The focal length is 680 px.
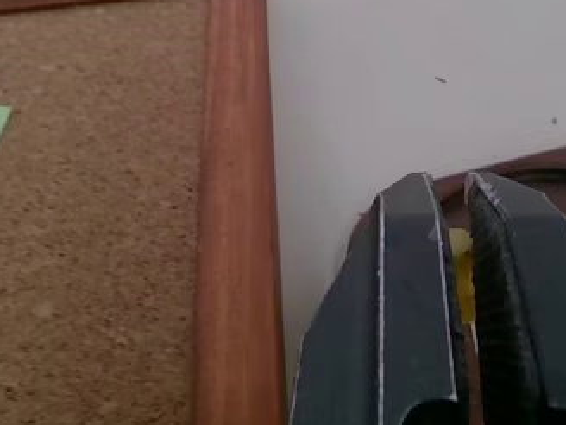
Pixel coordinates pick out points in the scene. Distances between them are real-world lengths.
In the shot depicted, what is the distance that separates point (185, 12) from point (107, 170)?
0.072m

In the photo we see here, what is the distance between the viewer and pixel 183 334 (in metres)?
0.157

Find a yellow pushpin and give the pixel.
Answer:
[459,268]

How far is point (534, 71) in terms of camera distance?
21.0 cm

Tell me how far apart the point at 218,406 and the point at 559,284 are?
0.302 feet

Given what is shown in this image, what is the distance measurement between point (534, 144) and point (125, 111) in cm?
12.1

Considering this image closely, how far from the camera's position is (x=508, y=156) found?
18.9 centimetres

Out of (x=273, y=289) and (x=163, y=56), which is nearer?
(x=273, y=289)

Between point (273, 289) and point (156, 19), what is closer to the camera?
point (273, 289)

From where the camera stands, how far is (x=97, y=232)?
178 mm

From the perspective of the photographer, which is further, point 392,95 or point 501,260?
point 392,95

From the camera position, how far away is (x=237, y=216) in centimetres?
17.3

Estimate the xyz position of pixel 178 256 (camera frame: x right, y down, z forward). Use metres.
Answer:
(-0.025, 0.010, 0.171)

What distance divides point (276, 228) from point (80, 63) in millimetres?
94

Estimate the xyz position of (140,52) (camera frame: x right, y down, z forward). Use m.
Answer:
(-0.046, -0.052, 0.222)

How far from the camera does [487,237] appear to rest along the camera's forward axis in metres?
0.079

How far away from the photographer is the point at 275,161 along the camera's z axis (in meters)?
0.193

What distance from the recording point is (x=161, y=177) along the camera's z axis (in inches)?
7.37
